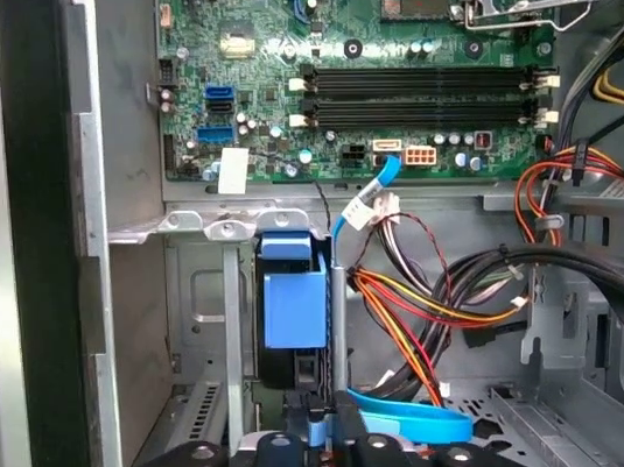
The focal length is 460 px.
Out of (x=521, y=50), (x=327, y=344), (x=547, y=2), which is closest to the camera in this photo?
(x=327, y=344)

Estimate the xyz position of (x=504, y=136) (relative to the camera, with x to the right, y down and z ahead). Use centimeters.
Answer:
(12.3, -6.2, 29.9)

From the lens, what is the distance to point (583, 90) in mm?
285

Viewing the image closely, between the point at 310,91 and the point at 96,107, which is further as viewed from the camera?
the point at 310,91

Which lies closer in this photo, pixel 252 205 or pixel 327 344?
pixel 327 344

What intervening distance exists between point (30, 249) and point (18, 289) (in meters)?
0.013

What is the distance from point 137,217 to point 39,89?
0.125 m

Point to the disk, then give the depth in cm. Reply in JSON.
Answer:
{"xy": [295, 309], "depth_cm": 15.9}

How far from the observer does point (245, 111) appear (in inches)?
11.39

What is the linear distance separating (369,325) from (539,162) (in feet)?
0.491

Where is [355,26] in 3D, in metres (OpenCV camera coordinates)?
(0.027, -0.130, 0.288)

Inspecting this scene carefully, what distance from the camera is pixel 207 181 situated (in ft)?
0.973

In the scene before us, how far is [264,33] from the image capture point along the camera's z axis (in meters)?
0.286

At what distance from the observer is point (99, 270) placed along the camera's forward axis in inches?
5.72

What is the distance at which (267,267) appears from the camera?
0.158 meters

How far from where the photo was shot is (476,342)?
0.327 metres

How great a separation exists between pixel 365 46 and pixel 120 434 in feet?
0.824

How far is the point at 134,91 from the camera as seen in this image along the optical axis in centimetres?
24.8
